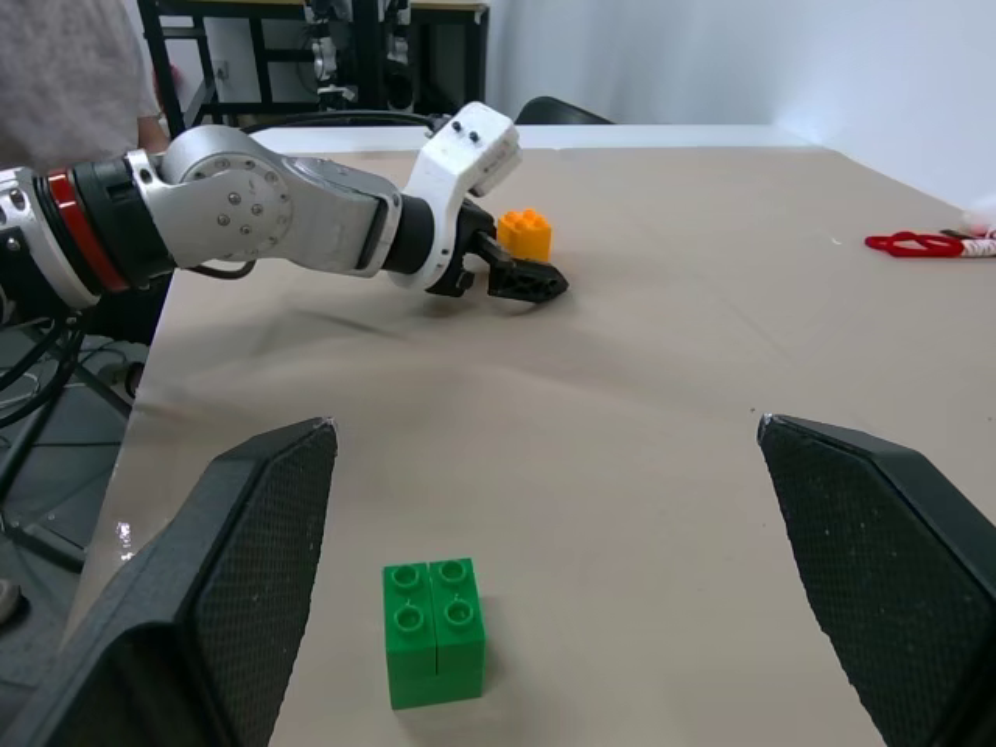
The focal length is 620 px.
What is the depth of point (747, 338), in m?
0.41
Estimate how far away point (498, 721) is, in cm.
20.2
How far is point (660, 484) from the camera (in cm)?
29.3
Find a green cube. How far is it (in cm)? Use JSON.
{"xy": [433, 629], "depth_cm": 18.8}
